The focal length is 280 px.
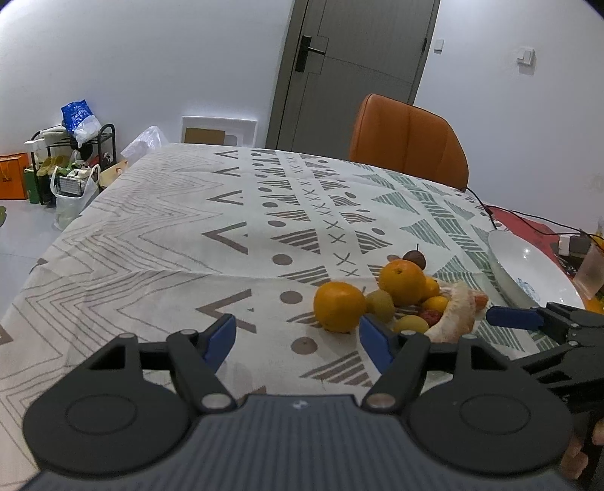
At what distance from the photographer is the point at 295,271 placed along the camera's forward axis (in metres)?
0.250

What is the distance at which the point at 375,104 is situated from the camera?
2.337ft

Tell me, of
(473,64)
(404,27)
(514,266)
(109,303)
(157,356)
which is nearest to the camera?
(157,356)

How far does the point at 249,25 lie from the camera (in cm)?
117.4

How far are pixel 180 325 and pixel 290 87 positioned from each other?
1.617 meters

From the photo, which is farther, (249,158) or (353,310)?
(249,158)

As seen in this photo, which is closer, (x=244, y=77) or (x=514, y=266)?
(x=514, y=266)

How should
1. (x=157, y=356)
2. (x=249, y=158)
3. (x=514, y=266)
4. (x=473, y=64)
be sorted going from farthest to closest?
(x=473, y=64), (x=249, y=158), (x=514, y=266), (x=157, y=356)

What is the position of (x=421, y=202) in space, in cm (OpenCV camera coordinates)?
(20.9, -8.5, 44.5)

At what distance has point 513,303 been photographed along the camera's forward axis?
0.261 m

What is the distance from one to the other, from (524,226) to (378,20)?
1.474m

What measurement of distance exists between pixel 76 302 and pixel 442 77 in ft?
5.966

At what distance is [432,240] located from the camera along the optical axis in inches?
13.72

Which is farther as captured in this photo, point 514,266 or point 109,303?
point 514,266

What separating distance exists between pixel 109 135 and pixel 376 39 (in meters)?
1.720

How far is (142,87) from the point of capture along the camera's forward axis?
1266 millimetres

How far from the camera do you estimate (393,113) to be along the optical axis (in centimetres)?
75.0

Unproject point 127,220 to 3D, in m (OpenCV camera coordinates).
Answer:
(-0.178, -0.033, 0.251)

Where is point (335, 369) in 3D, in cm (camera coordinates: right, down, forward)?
(2.4, 7.9, 17.6)

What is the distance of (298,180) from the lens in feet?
1.350

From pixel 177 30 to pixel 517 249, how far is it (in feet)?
5.884

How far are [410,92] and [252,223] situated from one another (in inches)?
69.92

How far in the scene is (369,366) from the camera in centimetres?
18.2
